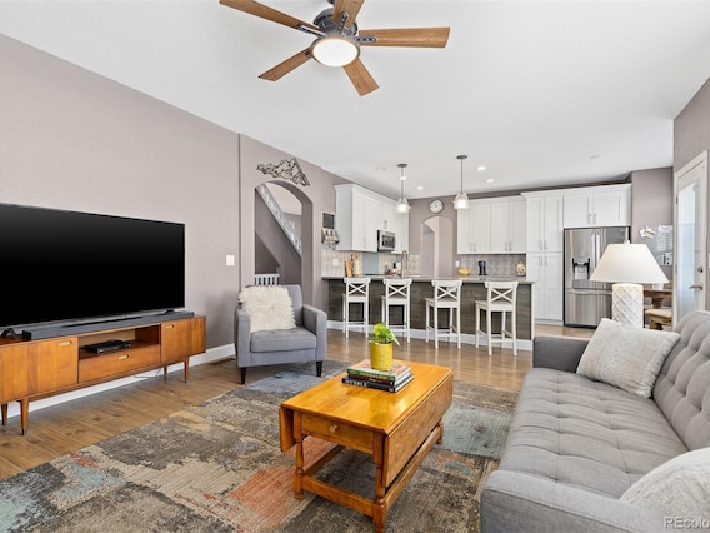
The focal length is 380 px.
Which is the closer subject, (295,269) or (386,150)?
(386,150)

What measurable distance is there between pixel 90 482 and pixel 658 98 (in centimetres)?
534

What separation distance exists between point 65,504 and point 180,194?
2907mm

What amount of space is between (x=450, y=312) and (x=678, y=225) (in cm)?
268

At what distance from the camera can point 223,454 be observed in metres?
2.19

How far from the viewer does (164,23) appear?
2.50m

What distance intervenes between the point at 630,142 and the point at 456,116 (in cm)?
259

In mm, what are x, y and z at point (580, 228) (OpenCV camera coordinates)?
(4089, -692, 6950)

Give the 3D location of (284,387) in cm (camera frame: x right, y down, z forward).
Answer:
(-64, 109, 338)

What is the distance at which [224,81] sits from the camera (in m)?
3.31

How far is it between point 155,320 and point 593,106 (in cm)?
467

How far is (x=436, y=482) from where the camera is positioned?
194 cm

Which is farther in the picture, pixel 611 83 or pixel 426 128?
pixel 426 128

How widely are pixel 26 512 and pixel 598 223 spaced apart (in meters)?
8.03

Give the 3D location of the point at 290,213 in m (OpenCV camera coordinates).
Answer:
(-1.73, -1.42, 10.05)

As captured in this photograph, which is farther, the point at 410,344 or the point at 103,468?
the point at 410,344

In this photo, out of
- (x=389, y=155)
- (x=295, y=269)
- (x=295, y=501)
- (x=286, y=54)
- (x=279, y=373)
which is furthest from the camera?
(x=295, y=269)

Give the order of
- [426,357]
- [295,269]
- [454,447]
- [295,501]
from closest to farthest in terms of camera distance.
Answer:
[295,501] < [454,447] < [426,357] < [295,269]

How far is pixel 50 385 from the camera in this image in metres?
2.51

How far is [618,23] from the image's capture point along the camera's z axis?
8.32 ft

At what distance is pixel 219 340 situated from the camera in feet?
14.4

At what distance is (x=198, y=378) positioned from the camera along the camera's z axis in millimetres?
3635

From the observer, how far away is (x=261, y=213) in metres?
6.68
